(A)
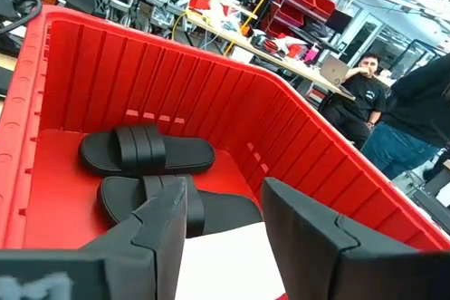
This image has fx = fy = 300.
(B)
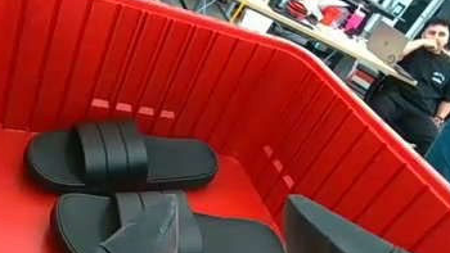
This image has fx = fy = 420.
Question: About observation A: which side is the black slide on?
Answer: left

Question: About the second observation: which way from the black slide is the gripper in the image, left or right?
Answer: right

